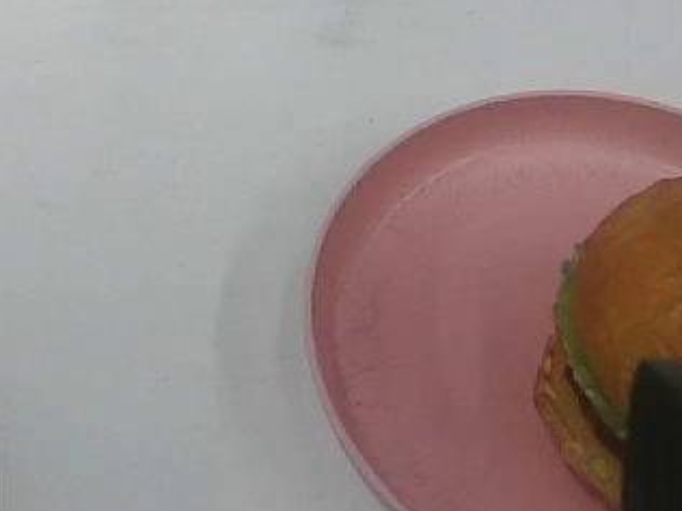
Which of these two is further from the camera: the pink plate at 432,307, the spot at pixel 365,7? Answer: the spot at pixel 365,7
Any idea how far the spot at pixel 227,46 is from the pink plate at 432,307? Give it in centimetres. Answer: approx. 17 cm
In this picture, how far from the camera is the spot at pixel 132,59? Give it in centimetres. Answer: approx. 49 cm
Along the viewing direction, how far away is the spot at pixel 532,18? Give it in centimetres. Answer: approx. 51 cm
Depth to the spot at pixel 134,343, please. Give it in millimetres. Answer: approx. 407 mm
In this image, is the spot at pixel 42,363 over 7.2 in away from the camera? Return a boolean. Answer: true
